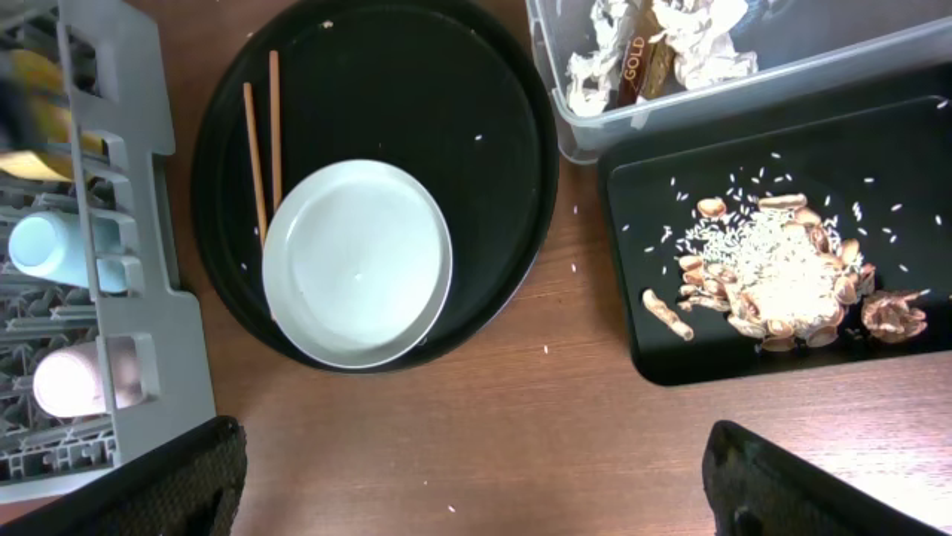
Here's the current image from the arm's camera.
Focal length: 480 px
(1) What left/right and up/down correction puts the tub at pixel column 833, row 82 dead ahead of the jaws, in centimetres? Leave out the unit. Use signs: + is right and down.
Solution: (26.7, -4.8)
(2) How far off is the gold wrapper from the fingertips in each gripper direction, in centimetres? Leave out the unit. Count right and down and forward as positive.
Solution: (13.0, -6.0, 33.6)
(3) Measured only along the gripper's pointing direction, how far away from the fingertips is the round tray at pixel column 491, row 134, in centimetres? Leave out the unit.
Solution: 36.9
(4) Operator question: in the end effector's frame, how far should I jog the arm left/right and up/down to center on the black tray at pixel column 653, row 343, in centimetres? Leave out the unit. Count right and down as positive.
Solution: (14.6, 14.8)
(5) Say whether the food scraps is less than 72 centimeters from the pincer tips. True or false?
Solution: true
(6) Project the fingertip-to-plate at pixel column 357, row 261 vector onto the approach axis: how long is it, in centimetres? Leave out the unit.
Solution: 33.9
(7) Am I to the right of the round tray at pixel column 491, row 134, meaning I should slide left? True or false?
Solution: false
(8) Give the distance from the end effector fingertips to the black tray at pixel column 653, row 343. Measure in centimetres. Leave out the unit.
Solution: 33.3
